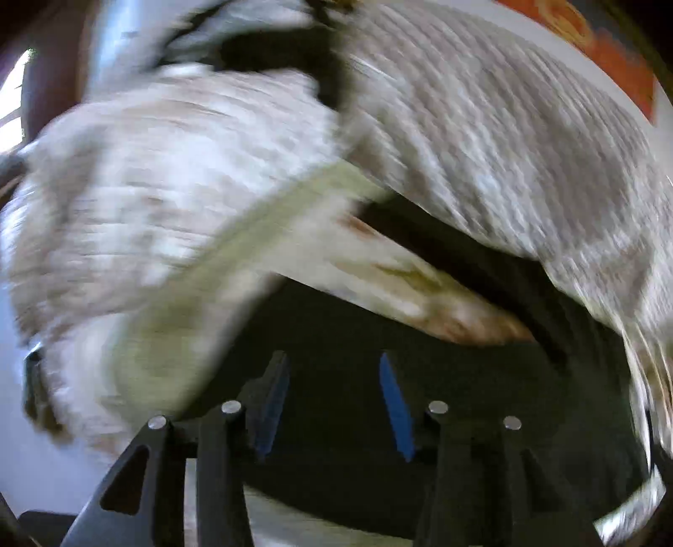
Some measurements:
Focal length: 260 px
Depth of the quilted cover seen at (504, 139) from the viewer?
The quilted cover seen at (504, 139) lies at roughly 35.1 centimeters from the camera.
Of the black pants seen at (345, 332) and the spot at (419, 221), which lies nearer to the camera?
In the comparison between the black pants seen at (345, 332) and the spot at (419, 221), the closer to the camera is the black pants seen at (345, 332).
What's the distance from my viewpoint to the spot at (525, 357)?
The camera sees the spot at (525, 357) at a depth of 21.1 centimeters.
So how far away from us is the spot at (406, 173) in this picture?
The depth of the spot at (406, 173) is 43.5 centimeters.
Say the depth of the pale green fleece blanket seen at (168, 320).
In this image, the depth of the pale green fleece blanket seen at (168, 320) is roughly 16.5 centimeters.
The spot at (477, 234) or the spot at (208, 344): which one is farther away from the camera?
When the spot at (477, 234) and the spot at (208, 344) are compared by camera distance, the farther is the spot at (477, 234).
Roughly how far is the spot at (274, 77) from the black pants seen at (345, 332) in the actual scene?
The direct distance between the spot at (274, 77) and the black pants seen at (345, 332) works out to 35.2 centimeters.
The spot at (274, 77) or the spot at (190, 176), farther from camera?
Of the spot at (274, 77) and the spot at (190, 176), the one with the larger depth is the spot at (274, 77).
